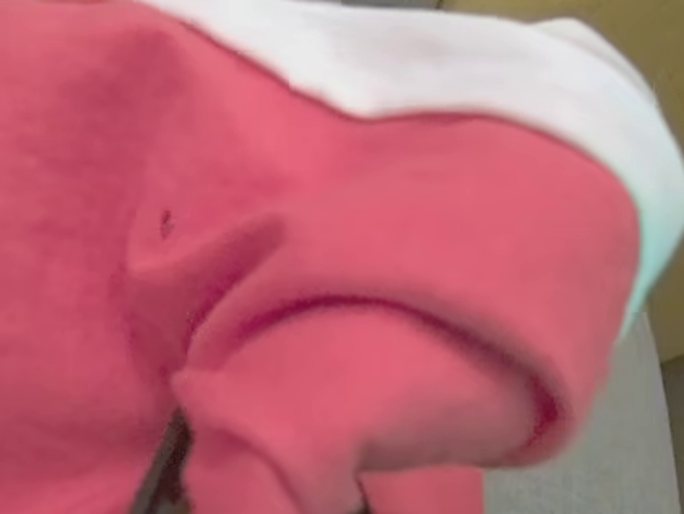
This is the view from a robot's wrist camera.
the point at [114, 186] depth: 4 in
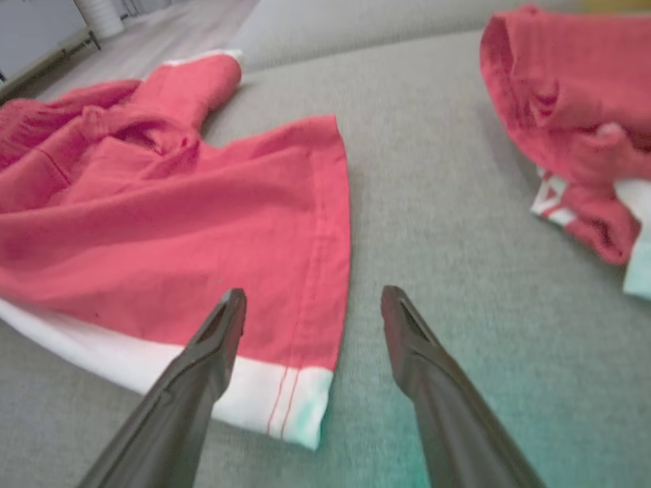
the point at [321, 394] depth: 5 in
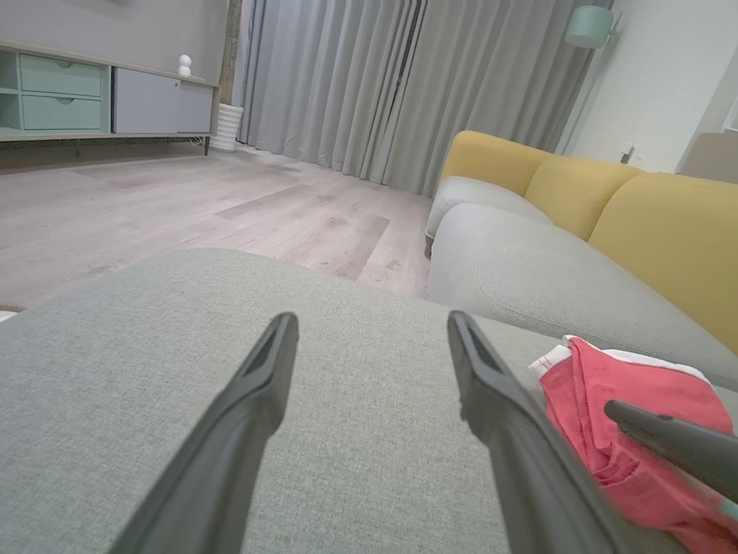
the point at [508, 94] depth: 131 in
